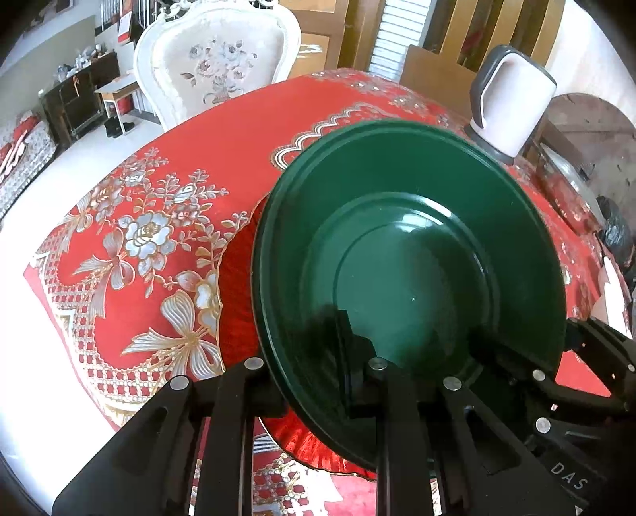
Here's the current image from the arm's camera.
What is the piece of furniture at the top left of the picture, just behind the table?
A white upholstered chair

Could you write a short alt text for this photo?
A black robotic gripper reaches over a green bowl on a table with a red floral cloth.

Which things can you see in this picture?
A green bowl, a red plate, a patterned tablecloth, a white and black kettle, a white chair, and black gripper arms.

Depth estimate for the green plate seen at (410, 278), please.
5.5 inches

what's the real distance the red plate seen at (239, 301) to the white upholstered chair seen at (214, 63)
27.9 inches

